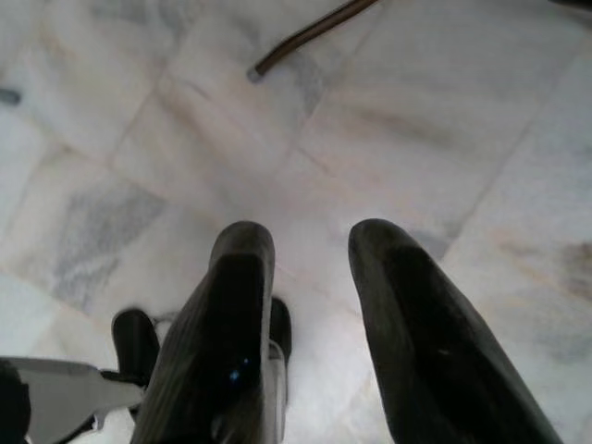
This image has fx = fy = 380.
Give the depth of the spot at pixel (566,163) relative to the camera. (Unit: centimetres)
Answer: 63.0cm
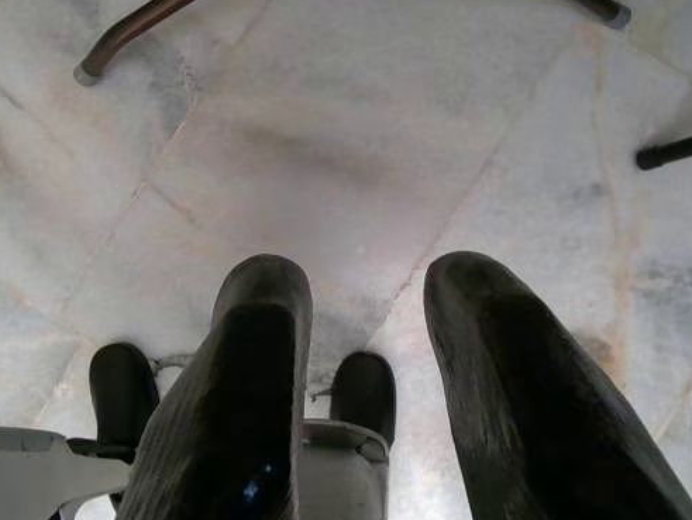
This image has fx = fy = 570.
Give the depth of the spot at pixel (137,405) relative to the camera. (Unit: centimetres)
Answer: 58.7cm
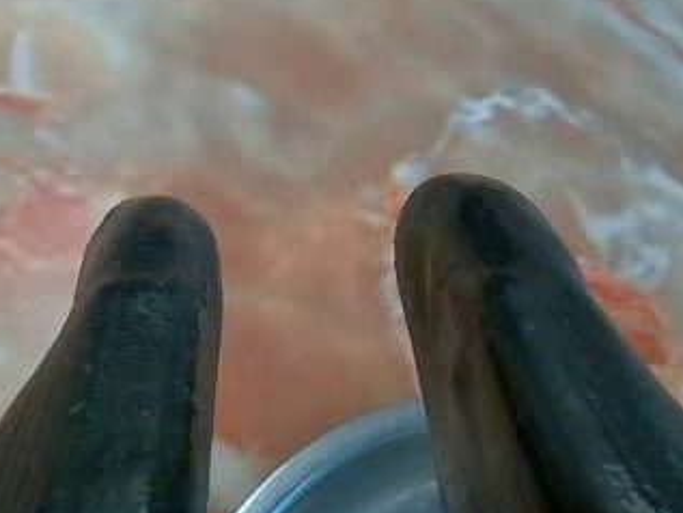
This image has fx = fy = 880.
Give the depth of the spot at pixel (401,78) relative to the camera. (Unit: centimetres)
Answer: 34.5cm
